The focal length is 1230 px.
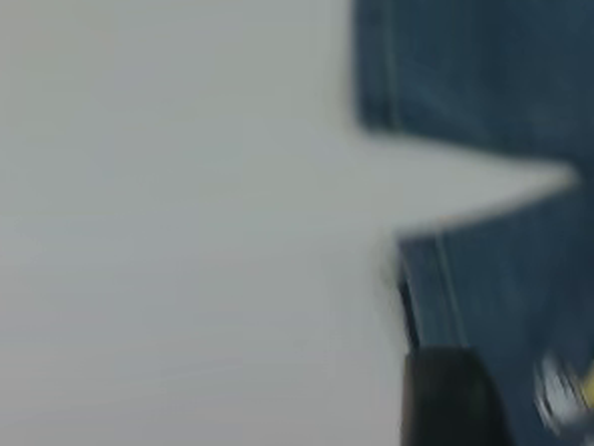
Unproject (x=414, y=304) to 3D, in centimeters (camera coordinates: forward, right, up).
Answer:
(50.6, 4.8, -3.3)

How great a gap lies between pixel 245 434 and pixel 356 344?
0.192 ft

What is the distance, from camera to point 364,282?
51.6 centimetres

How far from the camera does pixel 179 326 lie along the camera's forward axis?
505mm

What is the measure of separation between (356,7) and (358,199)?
0.114 m

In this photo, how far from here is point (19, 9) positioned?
60.6cm

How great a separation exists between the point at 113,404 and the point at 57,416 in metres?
0.022

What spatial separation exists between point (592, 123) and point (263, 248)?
15.5 cm

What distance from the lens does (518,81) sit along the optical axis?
562 mm

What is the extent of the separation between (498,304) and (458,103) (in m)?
0.105

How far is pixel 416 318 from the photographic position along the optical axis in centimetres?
50.1

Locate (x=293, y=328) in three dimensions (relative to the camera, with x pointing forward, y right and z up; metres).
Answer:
(0.504, -0.001, -0.043)

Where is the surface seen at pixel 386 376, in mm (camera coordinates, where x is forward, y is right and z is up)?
(491, 35, -61)

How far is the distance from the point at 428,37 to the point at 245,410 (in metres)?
0.207

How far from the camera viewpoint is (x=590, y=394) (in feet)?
1.574

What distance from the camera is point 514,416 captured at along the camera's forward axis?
0.475 meters

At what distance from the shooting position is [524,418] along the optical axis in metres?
0.475

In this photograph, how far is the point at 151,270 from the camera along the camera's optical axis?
520mm
